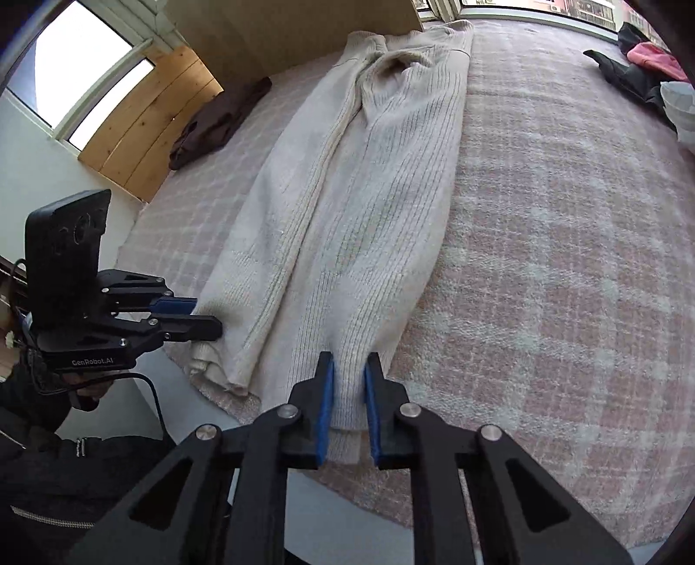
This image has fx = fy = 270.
I want to know how far the sweater located at (369, 196) is from the camera. (Unit: inches) Return JSON.

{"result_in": 6.1}

Give me the range from the camera to the wooden panel located at (148, 126). (Unit: inches) Return JSON.

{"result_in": 18.1}

Can you measure the dark brown garment located at (217, 122) to the surface at (436, 137)? (Unit: inches) Return JSON.

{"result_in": 16.4}

Determine whether the dark brown garment located at (217, 122) is positioned farther from the camera than the surface at (298, 277). Return JSON.

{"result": true}

Say whether the surface at (139, 264) is located less than 30 inches from the camera that shot this. Return JSON.

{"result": true}

How far into the scene is the surface at (458, 161), counting from the camera? (Unit: inches) Return JSON.

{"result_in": 6.7}

Need depth of the surface at (436, 137) from the camera. (Unit: inches) Return JSON.

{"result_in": 6.0}

Is the surface at (412, 343) in front of the surface at (282, 144), as seen from the camera? Return JSON.

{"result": true}

